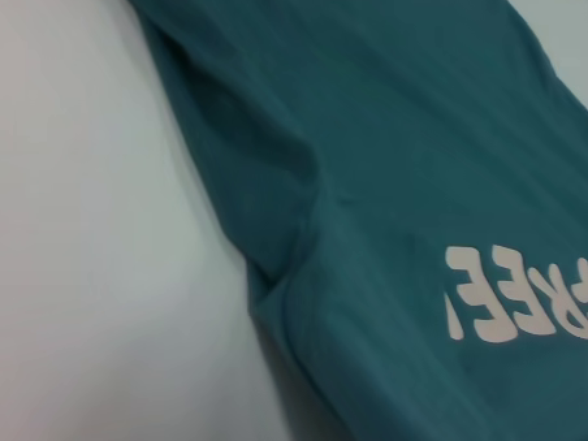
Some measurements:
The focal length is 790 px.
- est. distance the surface at column 77, row 163 to the surface at column 307, row 420 (mm): 127
- the surface at column 462, row 26 vs the surface at column 342, row 383 closest: surface at column 342, row 383
- range to the surface at column 540, row 413 (mm): 372
